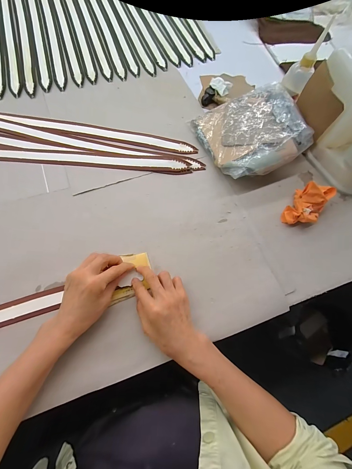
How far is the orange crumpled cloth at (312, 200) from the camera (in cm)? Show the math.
Endpoints: (316, 182), (286, 224)
Actual size ~ 10.2 cm
Size in pixels = sqrt((316 - 286)**2 + (224 - 182)**2) = 52 px
Focal length ~ 210 px
Depth = focal length * actual size / size in pixels = 210 * 10.2 / 52 = 41.2 cm
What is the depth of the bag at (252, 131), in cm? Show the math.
Endpoints: (210, 156), (299, 111)
Actual size ~ 22.8 cm
Size in pixels = sqrt((299 - 210)**2 + (156 - 111)**2) = 100 px
Depth = focal length * actual size / size in pixels = 210 * 22.8 / 100 = 47.9 cm
